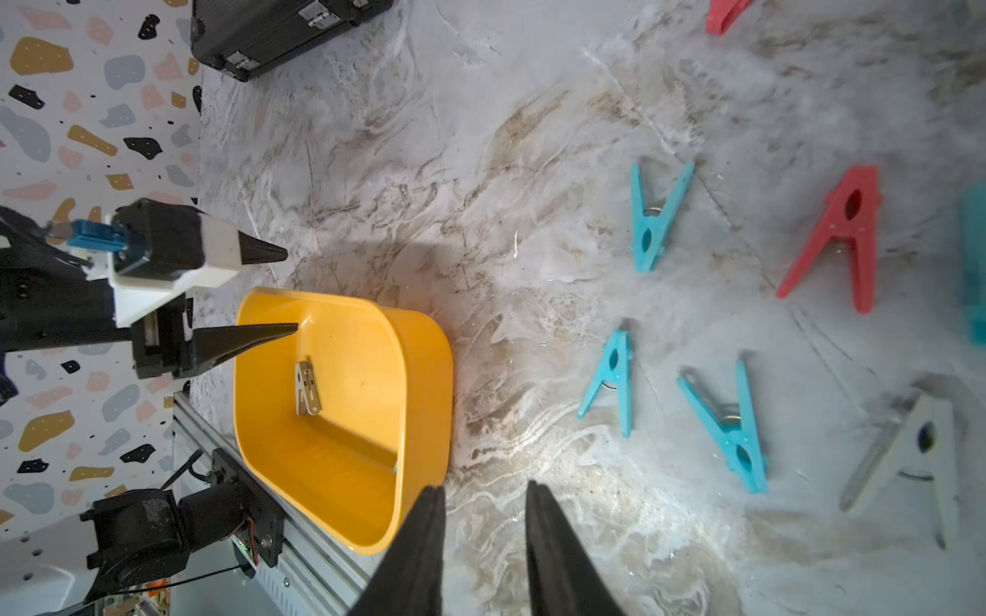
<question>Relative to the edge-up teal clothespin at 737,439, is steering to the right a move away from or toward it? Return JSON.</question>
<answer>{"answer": "toward"}</answer>
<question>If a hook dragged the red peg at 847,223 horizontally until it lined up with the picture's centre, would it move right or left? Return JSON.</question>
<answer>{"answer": "left"}</answer>
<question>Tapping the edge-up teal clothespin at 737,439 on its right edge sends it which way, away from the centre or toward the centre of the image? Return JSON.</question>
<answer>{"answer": "toward the centre"}</answer>
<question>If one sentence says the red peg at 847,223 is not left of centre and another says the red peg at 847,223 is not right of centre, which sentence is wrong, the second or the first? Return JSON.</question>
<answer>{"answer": "the second"}</answer>
